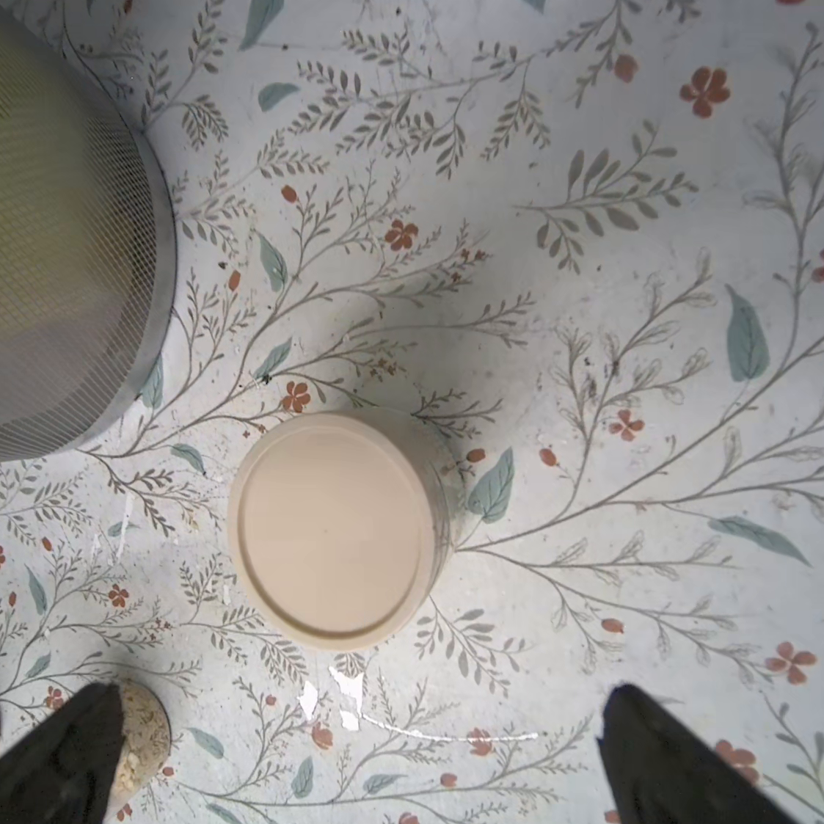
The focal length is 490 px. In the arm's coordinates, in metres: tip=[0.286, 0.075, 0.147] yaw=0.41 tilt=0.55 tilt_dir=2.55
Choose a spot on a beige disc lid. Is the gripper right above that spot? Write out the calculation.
Beige disc lid: at (336, 529)
Spot straight below the gripper: (465, 547)
Offset right in the image ~ -0.035 m
Offset up in the image ~ 0.019 m
Image right, in the arm's axes = (cos(yaw), sin(yaw)) = (cos(0.41), sin(0.41)) = (0.917, 0.399)
Image up, in the arm's axes = (-sin(yaw), cos(yaw)) = (-0.399, 0.917)
Move = offset right * image right + offset up * image up = -0.035 * (0.917, 0.399) + 0.019 * (-0.399, 0.917) = (-0.040, 0.003) m
Goal = tip + move = (0.286, 0.075) + (-0.040, 0.003) = (0.246, 0.078) m
Distance to move = sqrt((-0.040)**2 + 0.003**2) = 0.040 m
Lined up (within 0.02 m)? 0.040 >= 0.02, so no
